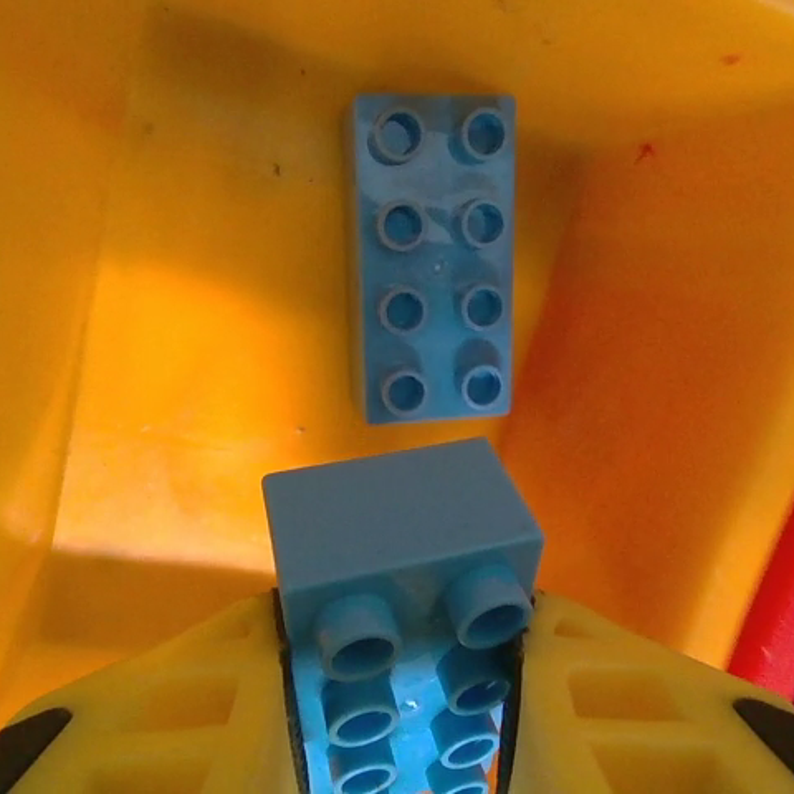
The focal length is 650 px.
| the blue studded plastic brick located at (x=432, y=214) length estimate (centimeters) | 6.2 |
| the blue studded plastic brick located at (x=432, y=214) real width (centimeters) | 3.1 |
